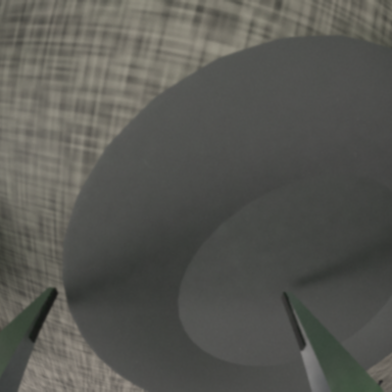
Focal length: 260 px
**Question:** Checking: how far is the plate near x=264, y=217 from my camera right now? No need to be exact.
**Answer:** 10 centimeters

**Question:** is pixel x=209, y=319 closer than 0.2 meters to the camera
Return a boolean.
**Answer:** true

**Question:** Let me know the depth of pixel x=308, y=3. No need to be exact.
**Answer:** 7 centimeters

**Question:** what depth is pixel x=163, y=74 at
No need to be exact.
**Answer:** 8 centimeters

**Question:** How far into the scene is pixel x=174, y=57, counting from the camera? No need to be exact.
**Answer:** 8 centimeters

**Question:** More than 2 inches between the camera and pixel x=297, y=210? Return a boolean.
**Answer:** true

